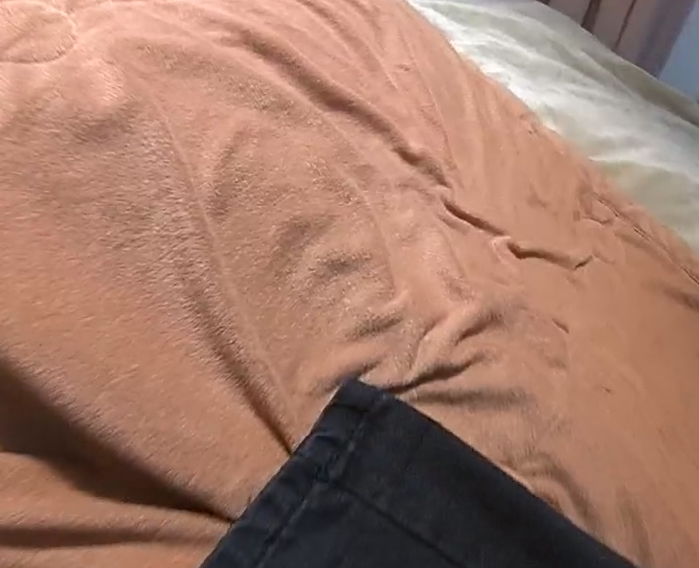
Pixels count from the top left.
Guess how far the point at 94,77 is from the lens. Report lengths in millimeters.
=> approximately 218 mm
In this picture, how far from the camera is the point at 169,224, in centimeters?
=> approximately 22 cm
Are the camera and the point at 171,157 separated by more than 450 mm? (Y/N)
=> N
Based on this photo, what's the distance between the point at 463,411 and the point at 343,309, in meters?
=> approximately 0.08 m
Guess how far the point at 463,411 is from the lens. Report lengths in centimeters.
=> approximately 27 cm
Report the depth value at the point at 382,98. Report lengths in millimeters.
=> approximately 408 mm
